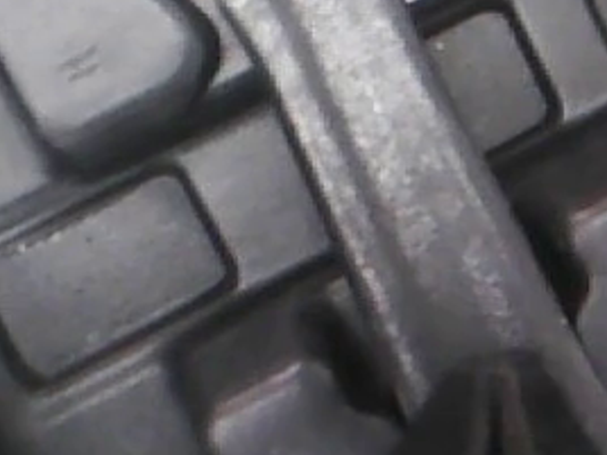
The spot at (517, 379) is at a depth of 113 mm.
The spot at (180, 93) is at a depth of 134 mm.
The spot at (395, 7) is at a depth of 126 mm.
The spot at (57, 401) is at a depth of 152 mm.
The spot at (576, 433) is at a depth of 99 mm.
The spot at (200, 433) is at a depth of 135 mm.
From the look of it, the spot at (533, 44) is 149 mm from the camera.
